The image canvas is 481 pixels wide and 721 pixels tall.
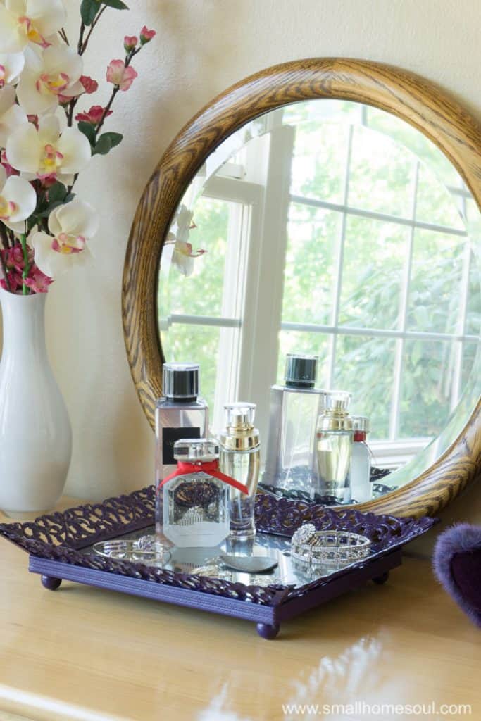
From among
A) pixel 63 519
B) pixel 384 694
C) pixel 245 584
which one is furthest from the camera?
pixel 63 519

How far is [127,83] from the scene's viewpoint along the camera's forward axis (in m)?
1.12

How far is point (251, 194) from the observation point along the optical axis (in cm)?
108

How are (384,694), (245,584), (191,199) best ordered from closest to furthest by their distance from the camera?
(384,694), (245,584), (191,199)

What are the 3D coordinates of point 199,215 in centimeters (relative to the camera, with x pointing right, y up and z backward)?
(-5, 19, -113)

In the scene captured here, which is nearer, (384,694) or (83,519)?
(384,694)

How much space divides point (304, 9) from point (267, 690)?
2.67 ft

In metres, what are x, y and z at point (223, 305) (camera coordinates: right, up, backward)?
(-0.02, 0.07, -1.11)

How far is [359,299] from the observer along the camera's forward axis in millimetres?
1007

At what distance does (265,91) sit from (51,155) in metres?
0.28

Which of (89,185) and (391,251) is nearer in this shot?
(391,251)

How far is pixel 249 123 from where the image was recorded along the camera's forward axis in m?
1.08

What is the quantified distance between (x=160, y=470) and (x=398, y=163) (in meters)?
0.44

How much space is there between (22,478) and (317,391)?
42 cm

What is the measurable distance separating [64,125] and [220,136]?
33 centimetres

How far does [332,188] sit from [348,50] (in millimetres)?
170

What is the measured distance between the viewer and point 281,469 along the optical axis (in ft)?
3.44

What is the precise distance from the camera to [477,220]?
3.00 feet

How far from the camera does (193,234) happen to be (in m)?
1.14

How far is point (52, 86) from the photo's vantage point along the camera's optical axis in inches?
41.7

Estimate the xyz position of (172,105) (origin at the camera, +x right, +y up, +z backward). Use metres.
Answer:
(-0.10, 0.36, -1.19)

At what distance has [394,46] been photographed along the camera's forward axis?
100cm
